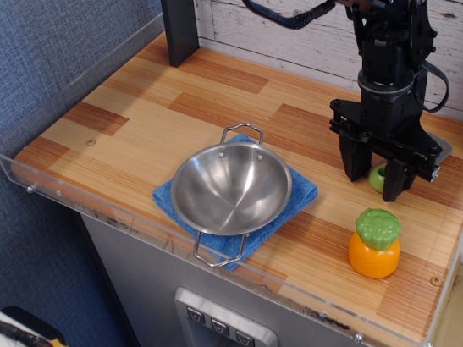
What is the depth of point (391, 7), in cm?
30.0
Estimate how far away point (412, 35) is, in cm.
33.1
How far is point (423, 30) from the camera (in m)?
0.344
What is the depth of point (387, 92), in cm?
36.1
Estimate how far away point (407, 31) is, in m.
0.352
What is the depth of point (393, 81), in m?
0.361
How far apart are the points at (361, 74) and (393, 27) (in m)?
0.040
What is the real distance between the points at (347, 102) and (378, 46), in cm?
8.7
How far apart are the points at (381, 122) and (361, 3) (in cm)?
11.6
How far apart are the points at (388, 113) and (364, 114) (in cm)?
2.5
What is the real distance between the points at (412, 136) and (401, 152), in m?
0.019
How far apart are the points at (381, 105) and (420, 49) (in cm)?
4.9
